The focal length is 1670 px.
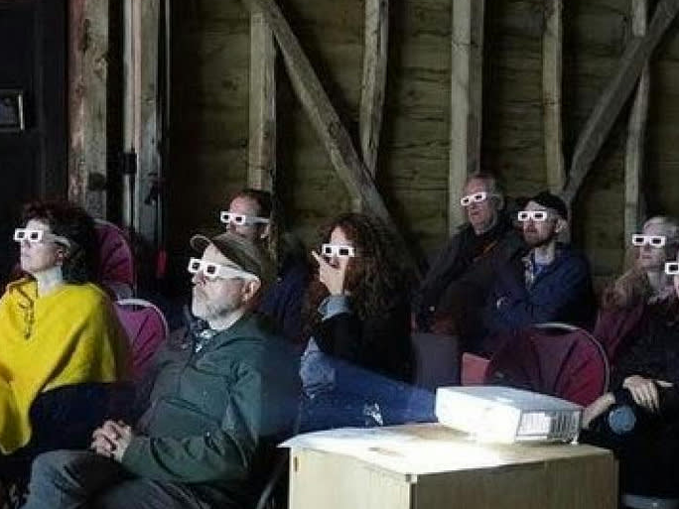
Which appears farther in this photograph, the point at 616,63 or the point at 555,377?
the point at 616,63

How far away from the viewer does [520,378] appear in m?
5.50

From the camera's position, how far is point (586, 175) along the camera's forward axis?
9.34m

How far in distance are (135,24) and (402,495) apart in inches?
189

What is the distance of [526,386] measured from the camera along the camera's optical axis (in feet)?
18.0

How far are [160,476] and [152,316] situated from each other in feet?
5.69

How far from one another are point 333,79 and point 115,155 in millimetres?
1283

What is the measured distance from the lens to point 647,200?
956 cm

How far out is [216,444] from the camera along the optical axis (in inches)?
162

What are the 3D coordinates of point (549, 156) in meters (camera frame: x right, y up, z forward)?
(1.15, 0.54, 9.22)

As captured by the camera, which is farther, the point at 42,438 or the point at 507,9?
the point at 507,9

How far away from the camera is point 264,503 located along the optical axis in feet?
13.6

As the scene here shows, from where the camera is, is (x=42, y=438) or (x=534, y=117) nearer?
(x=42, y=438)

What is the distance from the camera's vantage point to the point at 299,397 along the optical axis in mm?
4343

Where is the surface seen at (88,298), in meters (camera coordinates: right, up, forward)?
(-0.75, -0.13, 4.99)

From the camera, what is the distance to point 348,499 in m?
3.75

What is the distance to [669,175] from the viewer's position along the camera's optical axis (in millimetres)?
9677

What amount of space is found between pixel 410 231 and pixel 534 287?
1998 millimetres

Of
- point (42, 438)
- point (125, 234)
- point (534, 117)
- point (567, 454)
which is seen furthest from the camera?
point (534, 117)

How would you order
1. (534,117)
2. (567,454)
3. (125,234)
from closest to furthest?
(567,454) → (125,234) → (534,117)

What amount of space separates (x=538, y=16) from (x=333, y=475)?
582cm

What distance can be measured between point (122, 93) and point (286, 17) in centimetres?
96

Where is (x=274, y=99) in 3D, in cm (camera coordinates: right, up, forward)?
(-33, 78, 844)
